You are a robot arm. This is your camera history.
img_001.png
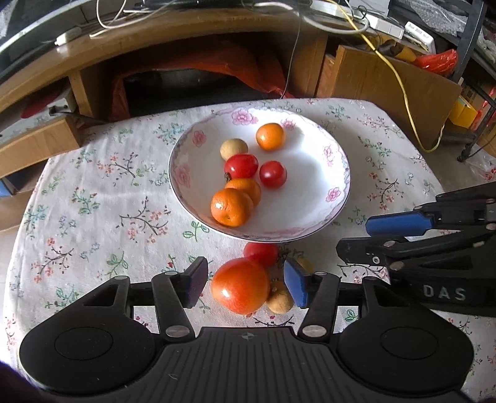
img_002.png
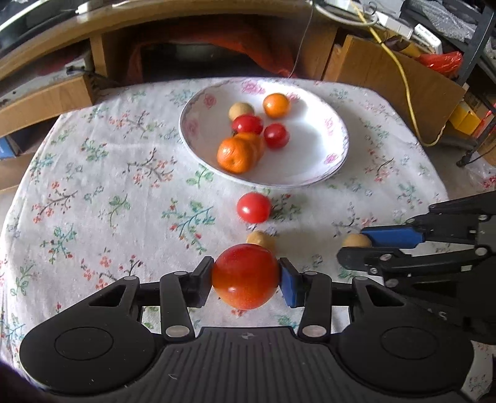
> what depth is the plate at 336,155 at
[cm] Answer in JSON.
{"answer_cm": 21.9}
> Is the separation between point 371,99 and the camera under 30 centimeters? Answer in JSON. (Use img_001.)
{"answer": false}
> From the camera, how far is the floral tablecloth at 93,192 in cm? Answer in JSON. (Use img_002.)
{"answer_cm": 19.7}
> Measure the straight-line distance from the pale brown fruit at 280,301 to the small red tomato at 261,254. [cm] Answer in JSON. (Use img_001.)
{"answer_cm": 4.1}
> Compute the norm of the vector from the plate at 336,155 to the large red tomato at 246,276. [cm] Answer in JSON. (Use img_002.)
{"answer_cm": 16.1}
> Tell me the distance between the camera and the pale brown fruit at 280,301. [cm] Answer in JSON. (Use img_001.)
{"answer_cm": 16.2}
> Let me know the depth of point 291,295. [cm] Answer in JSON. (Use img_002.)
{"answer_cm": 10.6}
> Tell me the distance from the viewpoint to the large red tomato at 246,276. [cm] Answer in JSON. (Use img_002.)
{"answer_cm": 12.3}
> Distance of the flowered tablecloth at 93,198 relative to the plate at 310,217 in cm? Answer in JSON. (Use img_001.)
{"answer_cm": 23.3}
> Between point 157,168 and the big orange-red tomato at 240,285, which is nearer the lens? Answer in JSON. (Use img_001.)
{"answer": "big orange-red tomato at 240,285"}
